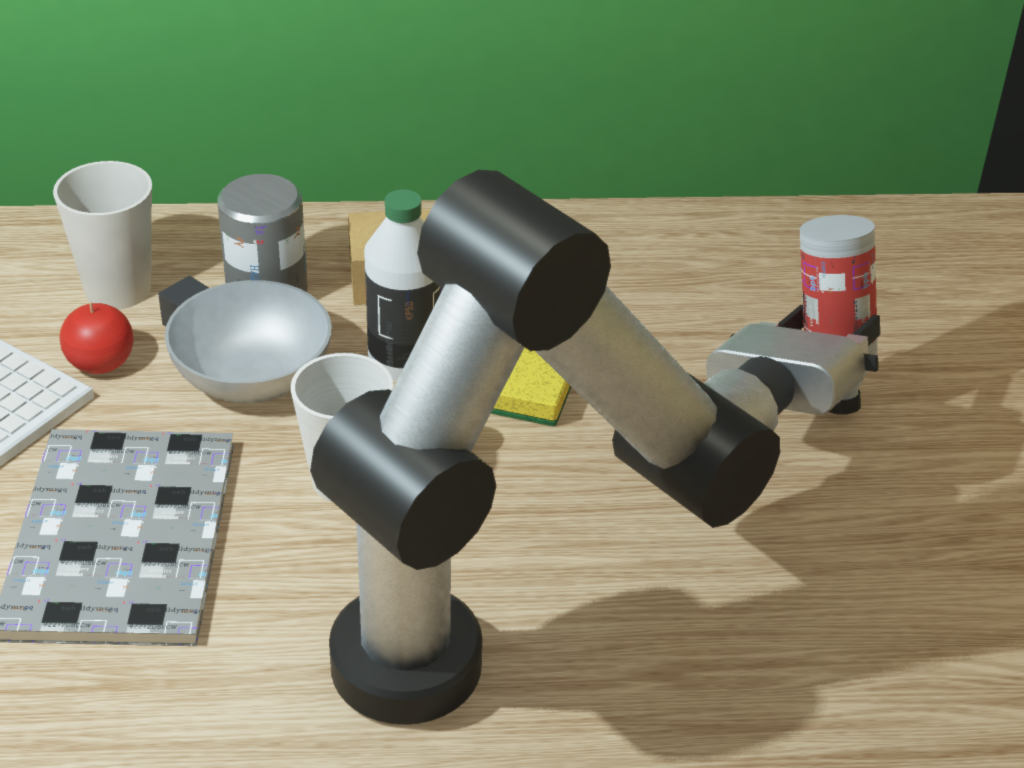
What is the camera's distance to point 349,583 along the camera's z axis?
1.29 metres

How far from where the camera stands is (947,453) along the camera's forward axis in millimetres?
1427

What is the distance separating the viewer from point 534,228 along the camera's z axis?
103.0cm

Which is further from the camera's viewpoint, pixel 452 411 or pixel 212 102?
pixel 212 102

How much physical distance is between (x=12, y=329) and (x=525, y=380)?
1.523ft

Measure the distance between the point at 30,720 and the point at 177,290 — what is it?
1.482ft

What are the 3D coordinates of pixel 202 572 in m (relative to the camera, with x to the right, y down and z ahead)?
(-0.233, 0.142, 1.281)

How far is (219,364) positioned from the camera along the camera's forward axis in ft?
4.86

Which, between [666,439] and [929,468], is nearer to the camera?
[666,439]

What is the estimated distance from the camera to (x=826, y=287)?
1387mm

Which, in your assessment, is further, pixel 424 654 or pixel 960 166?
pixel 960 166

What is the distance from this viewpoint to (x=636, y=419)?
1161 millimetres

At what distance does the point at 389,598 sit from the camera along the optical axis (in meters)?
1.14

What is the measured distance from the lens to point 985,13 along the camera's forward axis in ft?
5.97

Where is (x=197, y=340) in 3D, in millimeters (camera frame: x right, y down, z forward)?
(-274, -38, 1483)

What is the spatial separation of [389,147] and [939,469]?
0.76 meters

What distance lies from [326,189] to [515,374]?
0.55 metres
